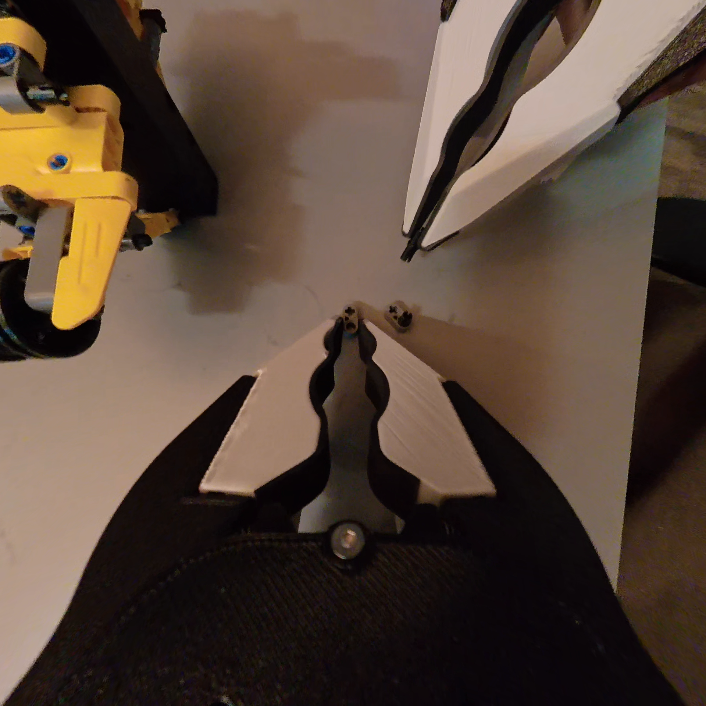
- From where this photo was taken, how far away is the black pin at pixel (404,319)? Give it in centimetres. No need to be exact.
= 15
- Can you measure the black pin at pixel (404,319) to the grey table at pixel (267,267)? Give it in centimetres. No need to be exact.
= 8
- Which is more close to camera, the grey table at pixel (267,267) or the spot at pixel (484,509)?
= spot at pixel (484,509)
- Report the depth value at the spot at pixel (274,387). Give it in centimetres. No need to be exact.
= 9
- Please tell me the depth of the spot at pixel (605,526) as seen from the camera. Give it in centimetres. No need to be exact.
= 14
